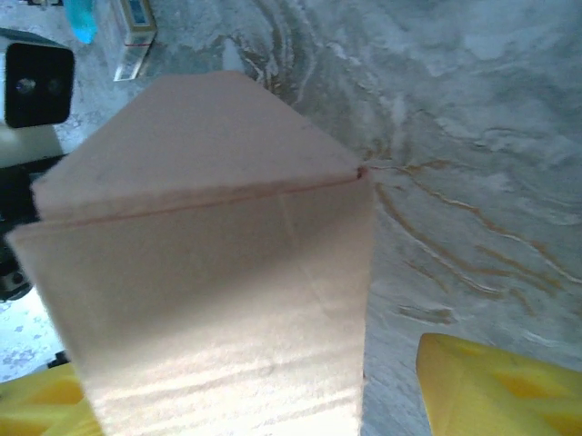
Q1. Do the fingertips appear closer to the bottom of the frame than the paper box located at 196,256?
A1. yes

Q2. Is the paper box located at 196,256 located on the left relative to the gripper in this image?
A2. yes

